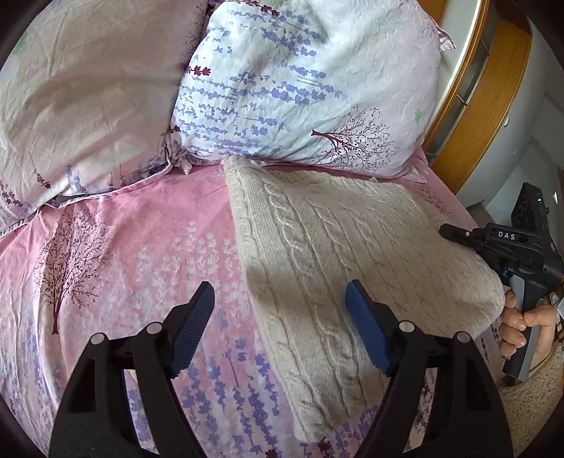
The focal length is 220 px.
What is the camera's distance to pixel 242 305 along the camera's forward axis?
149 millimetres

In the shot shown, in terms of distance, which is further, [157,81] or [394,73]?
[394,73]

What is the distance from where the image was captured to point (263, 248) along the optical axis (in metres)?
0.138

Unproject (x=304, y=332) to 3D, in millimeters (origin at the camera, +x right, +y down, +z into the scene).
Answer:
(12, 55, 106)

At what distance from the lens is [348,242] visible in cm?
15.5

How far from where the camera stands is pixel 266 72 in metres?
0.162

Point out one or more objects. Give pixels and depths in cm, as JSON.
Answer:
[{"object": "sweater", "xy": [345, 261], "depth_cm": 14.3}, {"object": "bed", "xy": [123, 247], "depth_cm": 14.9}]

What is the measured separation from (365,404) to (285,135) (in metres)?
0.234

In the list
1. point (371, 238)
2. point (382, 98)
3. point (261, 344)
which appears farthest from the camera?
point (382, 98)

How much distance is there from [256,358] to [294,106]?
0.220 metres

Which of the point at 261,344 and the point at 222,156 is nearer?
the point at 261,344

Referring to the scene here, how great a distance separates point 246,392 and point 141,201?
0.193m

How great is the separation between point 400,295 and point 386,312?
6.7 centimetres

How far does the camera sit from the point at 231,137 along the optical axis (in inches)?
7.77

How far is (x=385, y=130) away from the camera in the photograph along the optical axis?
0.233m

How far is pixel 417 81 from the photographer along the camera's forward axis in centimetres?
19.8

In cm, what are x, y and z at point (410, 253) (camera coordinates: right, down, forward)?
(11.6, 2.1, 16.8)

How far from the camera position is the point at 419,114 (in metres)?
0.235
